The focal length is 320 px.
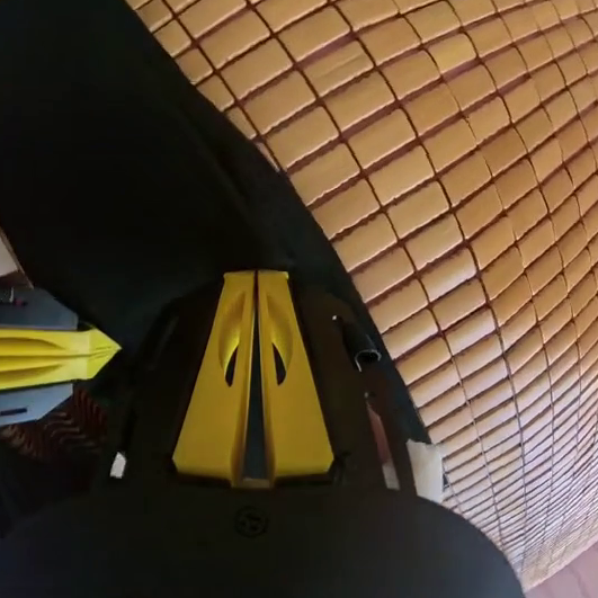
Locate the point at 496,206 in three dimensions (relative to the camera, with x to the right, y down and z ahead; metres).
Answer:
(0.129, -0.056, 0.180)

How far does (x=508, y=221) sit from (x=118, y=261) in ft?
0.821

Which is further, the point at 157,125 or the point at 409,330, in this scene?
the point at 409,330

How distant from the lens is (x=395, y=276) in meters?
0.186

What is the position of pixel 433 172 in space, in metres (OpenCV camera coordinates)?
(0.081, -0.072, 0.171)

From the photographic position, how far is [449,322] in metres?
0.197

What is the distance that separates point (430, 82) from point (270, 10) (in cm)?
10.3

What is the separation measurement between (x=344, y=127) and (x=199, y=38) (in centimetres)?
9.8

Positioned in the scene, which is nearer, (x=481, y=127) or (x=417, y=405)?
(x=481, y=127)

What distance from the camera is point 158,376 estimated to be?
0.243 feet

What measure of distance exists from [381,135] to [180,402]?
16.6 centimetres

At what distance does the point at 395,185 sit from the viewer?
17.1cm

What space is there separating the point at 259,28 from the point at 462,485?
0.380 m

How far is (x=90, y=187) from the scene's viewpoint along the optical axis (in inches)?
6.06

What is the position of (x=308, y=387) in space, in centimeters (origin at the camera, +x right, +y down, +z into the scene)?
(0.2, 2.2, 7.6)

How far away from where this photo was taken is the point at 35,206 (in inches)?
6.01

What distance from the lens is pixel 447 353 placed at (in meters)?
0.203

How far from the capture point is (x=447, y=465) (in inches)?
9.24

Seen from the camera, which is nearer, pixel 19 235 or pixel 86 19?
pixel 86 19

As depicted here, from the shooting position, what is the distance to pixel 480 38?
0.147m

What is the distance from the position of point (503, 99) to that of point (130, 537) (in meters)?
0.265
